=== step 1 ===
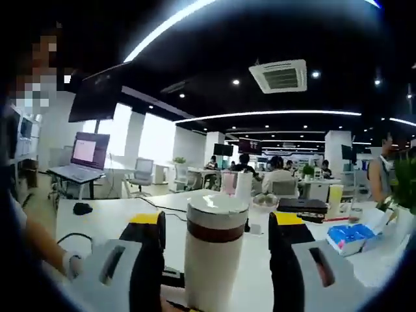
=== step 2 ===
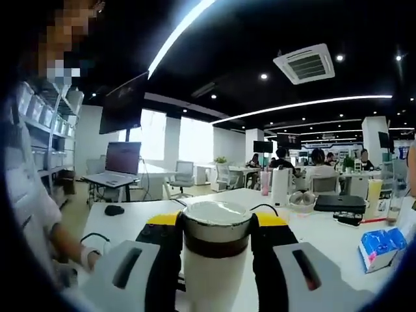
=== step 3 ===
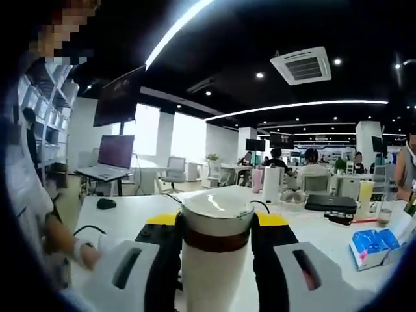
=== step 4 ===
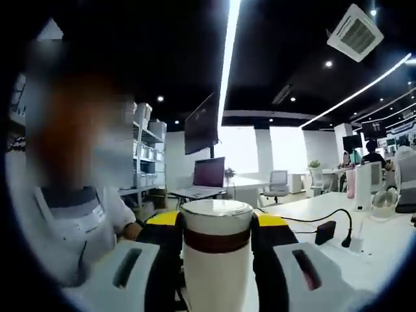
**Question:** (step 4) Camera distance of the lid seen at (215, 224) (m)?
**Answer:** It's about 0.08 metres away.

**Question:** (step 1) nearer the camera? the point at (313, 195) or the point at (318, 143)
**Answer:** The point at (313, 195) sits closer.

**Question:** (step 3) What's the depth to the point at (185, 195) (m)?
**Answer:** It's roughly 0.79 metres from the lens.

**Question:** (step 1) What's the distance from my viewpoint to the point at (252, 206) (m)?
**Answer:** 0.78 metres, roughly.

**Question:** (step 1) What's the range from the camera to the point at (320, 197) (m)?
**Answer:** It's roughly 1.93 metres from the lens.

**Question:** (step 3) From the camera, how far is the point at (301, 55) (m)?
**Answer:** Its depth is about 1.41 metres.

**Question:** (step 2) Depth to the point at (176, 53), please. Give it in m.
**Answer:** It's about 2.08 metres away.

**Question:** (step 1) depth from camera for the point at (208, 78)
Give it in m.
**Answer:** Depth: 2.87 metres.

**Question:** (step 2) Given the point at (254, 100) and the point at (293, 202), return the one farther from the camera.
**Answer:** The point at (254, 100) is more distant.

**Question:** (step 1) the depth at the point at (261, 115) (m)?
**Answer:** That's 4.38 metres.

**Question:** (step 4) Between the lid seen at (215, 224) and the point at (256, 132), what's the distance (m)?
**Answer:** Around 5.13 metres.

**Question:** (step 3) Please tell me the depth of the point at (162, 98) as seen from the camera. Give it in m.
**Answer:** I'd say 4.31 metres.

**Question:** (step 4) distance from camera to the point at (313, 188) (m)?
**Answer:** It's roughly 2.60 metres from the lens.

